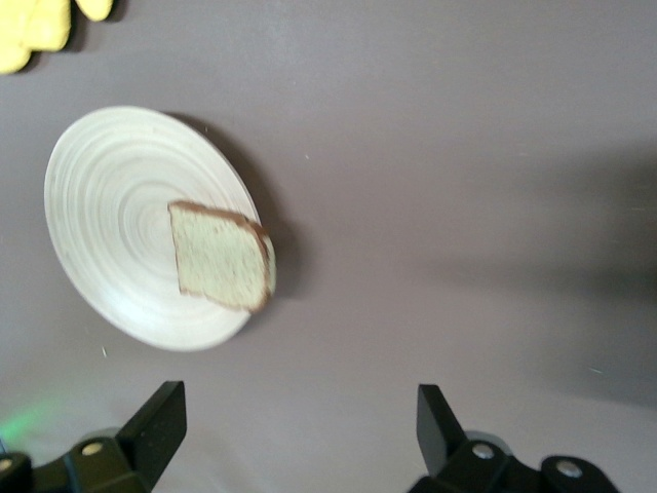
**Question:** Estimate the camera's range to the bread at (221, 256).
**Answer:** 0.433 m.

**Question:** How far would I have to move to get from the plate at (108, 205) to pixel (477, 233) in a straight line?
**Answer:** 0.439 m.

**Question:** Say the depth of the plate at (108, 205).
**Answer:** 0.495 m.

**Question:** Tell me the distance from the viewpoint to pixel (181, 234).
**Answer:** 0.453 m.

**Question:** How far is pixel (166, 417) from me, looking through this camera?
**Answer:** 0.133 m.

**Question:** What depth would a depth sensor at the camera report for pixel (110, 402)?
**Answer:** 0.660 m.

